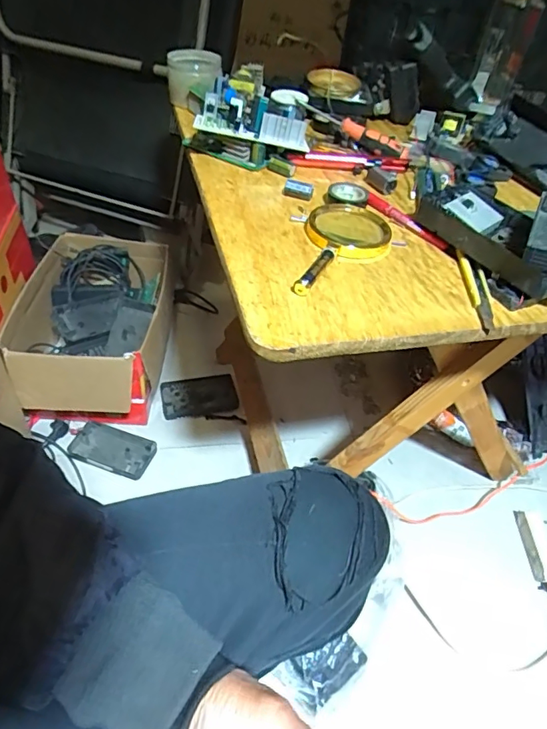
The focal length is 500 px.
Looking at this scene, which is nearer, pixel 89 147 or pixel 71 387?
pixel 71 387

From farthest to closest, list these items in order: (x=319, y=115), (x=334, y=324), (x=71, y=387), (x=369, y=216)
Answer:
1. (x=71, y=387)
2. (x=319, y=115)
3. (x=369, y=216)
4. (x=334, y=324)

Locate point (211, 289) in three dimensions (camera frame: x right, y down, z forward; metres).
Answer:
(-0.163, -0.196, 1.294)

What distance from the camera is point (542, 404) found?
1002mm

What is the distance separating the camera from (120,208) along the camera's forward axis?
1137mm

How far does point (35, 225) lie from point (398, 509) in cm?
122.7

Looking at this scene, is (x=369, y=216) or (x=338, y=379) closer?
(x=369, y=216)

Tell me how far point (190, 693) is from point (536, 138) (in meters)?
0.760

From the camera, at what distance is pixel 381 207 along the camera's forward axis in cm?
58.3

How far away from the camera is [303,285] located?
451 mm

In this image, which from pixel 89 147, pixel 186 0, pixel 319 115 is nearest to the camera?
pixel 319 115

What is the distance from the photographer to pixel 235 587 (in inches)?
14.59

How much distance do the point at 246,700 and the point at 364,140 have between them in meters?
0.627

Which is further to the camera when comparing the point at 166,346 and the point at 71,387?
the point at 166,346

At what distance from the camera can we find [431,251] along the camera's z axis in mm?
534

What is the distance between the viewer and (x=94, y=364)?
0.850 meters

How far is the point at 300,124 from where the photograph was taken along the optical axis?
2.031 feet

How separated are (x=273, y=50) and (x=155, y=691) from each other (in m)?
1.428

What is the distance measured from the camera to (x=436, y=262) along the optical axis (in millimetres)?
520

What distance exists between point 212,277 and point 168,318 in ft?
0.955

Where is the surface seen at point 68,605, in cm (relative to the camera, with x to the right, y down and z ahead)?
(-11.5, 13.5, 27.8)

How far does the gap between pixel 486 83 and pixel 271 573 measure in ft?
2.709

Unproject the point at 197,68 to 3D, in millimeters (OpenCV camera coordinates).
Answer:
(-111, -430, 719)
